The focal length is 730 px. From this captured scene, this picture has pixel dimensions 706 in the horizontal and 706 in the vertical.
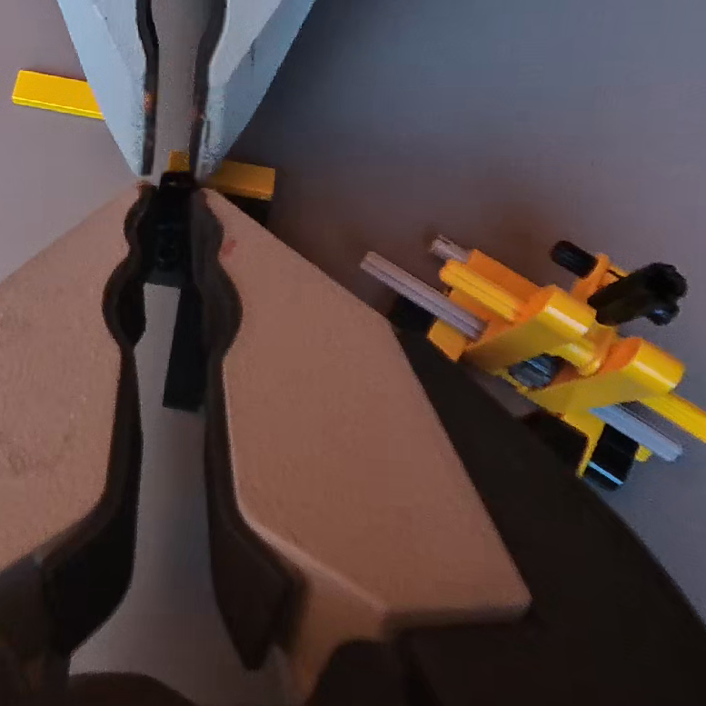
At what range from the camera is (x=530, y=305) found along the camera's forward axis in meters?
0.143

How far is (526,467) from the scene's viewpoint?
8.5 centimetres

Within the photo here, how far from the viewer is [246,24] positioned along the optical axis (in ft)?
0.404

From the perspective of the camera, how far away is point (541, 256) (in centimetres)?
18.5

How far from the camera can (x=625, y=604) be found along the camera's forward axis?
2.95 inches

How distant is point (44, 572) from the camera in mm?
65
